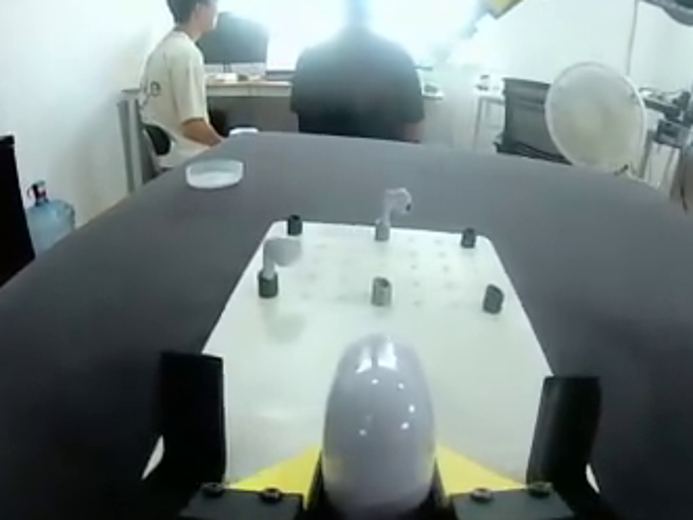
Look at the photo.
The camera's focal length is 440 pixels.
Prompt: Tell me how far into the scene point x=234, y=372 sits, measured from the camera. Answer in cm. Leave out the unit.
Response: 17.6

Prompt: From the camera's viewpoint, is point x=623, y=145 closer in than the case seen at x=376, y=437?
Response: no

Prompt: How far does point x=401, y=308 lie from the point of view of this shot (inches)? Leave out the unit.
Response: 8.9

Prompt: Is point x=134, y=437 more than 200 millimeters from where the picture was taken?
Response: no

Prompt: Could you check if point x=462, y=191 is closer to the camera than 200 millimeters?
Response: no

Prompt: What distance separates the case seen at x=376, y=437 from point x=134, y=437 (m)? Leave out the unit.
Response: 0.118

